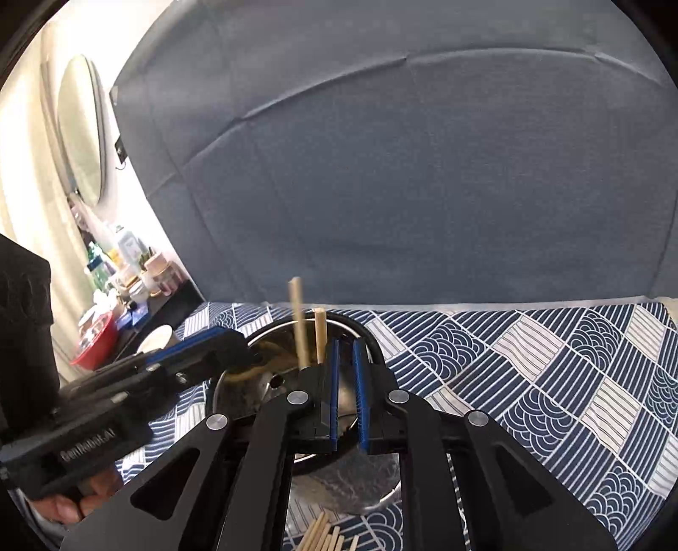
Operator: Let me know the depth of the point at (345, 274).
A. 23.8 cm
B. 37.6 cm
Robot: B
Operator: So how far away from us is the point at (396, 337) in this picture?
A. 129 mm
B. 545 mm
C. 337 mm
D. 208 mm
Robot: C
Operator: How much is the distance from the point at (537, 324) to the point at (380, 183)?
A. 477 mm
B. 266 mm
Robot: B
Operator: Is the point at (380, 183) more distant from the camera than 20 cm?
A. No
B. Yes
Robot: B
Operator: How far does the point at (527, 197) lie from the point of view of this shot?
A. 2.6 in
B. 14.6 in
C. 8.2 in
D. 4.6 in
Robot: C
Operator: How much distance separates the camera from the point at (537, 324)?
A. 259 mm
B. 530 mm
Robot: A
